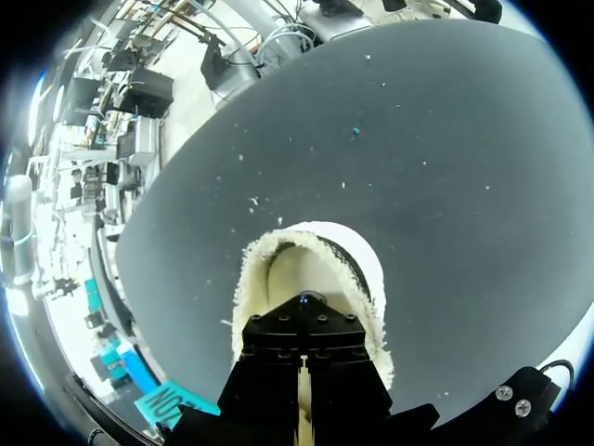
The depth of the spot at pixel (174, 242) is 19.2 cm.
The Euclidean distance from the spot at pixel (414, 218) to the spot at pixel (179, 109) measures 193.7 cm.
The real-world distance between the spot at pixel (174, 242) and the spot at pixel (421, 289) is approximately 24.1 cm.
Of the two, the spot at pixel (185, 339) and the spot at pixel (421, 289), the farther is the spot at pixel (185, 339).
In this photo, of the spot at pixel (179, 109) and the spot at pixel (378, 271), the one closer to the camera is the spot at pixel (378, 271).
The distance between the lens and the spot at pixel (414, 218) is 10.1 cm.
Seen from the camera, the spot at pixel (373, 148) lies at a depth of 10.5 cm.
